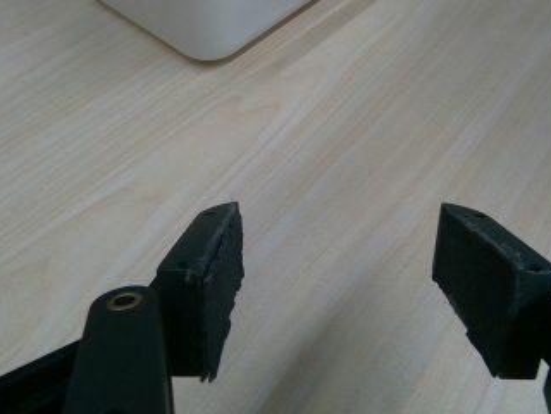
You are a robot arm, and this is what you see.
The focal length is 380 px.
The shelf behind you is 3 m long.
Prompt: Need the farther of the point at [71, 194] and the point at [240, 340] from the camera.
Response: Checking the point at [71, 194] against the point at [240, 340], the farther from the camera turns out to be the point at [71, 194].

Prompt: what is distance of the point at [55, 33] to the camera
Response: Seen from the camera, the point at [55, 33] lies at a depth of 24.6 centimetres.

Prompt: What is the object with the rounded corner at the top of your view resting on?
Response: a wood-grain surface

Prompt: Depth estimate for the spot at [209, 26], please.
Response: Looking through the camera, the spot at [209, 26] is about 20.4 centimetres away.

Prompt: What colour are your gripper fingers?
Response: black

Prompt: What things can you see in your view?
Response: two gripper fingers, a wood-grain surface, part of a pale object with a rounded corner

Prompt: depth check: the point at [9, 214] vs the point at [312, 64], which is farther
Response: Between the point at [9, 214] and the point at [312, 64], the object deeper in the scene is the point at [312, 64].

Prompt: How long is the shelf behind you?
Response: 3 m

